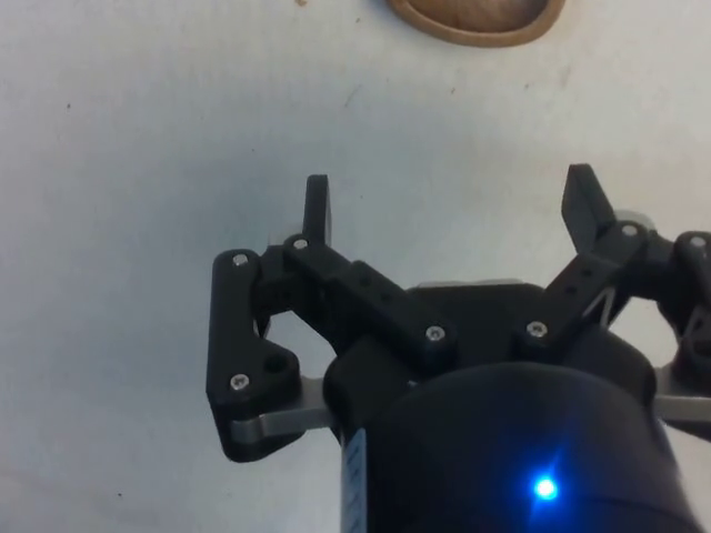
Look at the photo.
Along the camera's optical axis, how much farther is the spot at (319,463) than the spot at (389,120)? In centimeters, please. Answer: 18.6 cm
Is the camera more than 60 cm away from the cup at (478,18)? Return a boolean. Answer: False
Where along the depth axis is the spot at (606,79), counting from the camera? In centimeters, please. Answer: 31.7 cm
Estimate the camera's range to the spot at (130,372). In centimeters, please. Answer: 45.6 cm
